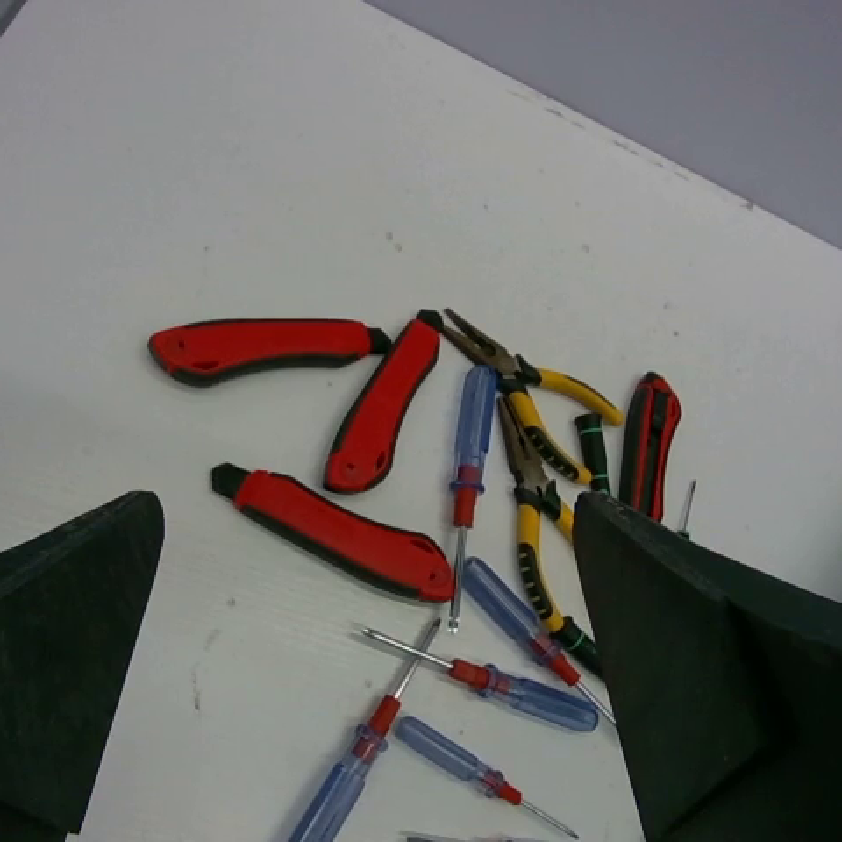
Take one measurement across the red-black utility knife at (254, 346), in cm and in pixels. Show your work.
Actual size ≈ 14.9 cm
Edge pixels: (155, 360), (377, 329)
Size in the image = √((377 - 155)² + (360 - 329)²) = 224 px
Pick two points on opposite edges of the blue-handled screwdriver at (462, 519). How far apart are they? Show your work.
Actual size ≈ 18.2 cm
Edge pixels: (449, 628), (482, 365)
Size in the image = √((482 - 449)² + (628 - 365)²) = 265 px
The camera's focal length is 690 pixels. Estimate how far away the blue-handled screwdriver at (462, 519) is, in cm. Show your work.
Depth = focal length · actual size / size in the image = 690 · 18.2 / 265 = 47.4 cm
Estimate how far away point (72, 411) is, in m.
0.391
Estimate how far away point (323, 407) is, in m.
0.447
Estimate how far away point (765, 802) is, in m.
0.076
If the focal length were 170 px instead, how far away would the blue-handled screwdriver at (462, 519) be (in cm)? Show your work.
Depth = focal length · actual size / size in the image = 170 · 18.2 / 265 = 11.7 cm
